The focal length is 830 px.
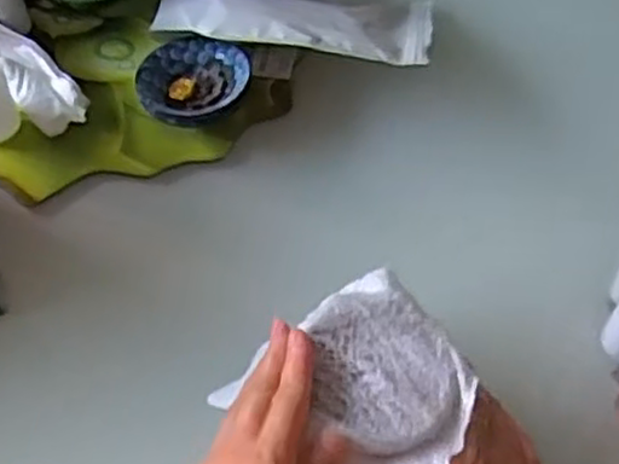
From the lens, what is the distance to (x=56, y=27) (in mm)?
677

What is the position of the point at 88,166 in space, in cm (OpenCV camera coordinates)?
(-16.1, -4.8, 60.2)

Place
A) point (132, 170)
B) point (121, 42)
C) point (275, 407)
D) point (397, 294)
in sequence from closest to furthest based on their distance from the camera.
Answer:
1. point (275, 407)
2. point (397, 294)
3. point (132, 170)
4. point (121, 42)

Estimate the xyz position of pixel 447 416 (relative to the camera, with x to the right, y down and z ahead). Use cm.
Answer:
(7.1, 9.5, 43.4)

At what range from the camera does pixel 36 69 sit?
616 mm

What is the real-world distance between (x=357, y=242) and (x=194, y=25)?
8.53 inches

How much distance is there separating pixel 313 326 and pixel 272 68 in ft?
0.862

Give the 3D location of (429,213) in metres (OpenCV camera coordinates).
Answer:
(0.101, -0.015, 0.720)

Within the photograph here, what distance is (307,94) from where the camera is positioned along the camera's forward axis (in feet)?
2.089

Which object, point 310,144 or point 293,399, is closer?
point 293,399

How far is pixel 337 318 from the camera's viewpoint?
0.455 meters

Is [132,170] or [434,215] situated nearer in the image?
[132,170]

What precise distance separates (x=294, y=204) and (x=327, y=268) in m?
0.063

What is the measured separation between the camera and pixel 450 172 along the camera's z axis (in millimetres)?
722

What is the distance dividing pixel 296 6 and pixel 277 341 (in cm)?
26.9

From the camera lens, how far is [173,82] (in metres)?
0.603

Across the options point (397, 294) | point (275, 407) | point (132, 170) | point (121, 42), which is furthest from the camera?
point (121, 42)

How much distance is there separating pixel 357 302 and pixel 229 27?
24.0 cm

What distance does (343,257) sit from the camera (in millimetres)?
686

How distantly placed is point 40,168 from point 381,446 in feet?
1.083

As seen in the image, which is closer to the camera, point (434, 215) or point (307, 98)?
point (307, 98)

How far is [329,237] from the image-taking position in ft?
2.218

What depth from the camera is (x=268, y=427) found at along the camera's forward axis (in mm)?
410
